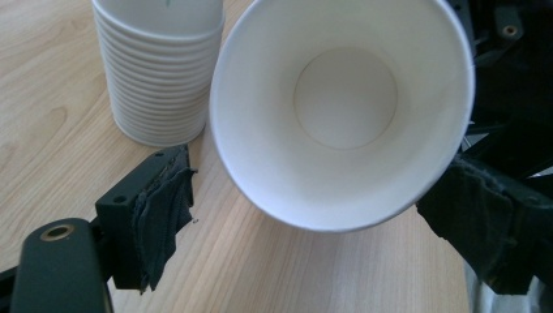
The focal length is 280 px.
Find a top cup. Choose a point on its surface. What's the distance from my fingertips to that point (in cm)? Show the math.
Where the fingertips would meet: pixel (301, 161), depth ~ 11.2 cm
Top cup: pixel (166, 20), depth ~ 14.2 cm
Forward = object depth - fingertip depth = 14.2 - 11.2 = 3.0 cm
Right of the fingertips ~ -6.5 cm
Down from the fingertips ~ -7.1 cm
Total distance = sqrt(forward**2 + right**2 + down**2) = sqrt(3.0**2 + (-6.5)**2 + (-7.1)**2) = 10.1 cm
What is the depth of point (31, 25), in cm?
24.8
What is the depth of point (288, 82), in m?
0.12
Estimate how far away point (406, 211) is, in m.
0.26
